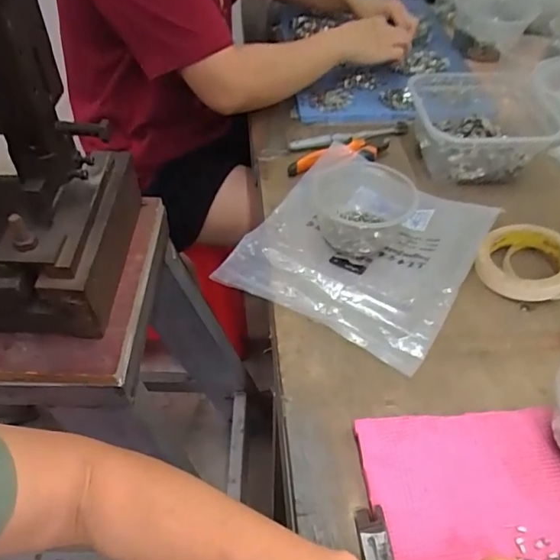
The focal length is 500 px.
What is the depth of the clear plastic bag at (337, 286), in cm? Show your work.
Opposite edges: (245, 235), (439, 332)
Real span ≈ 24.4 cm
Span in pixels = √((439 - 245)² + (332 - 235)²) = 217 px
Depth = focal length · real span / span in pixels = 500 · 24.4 / 217 = 56.2 cm
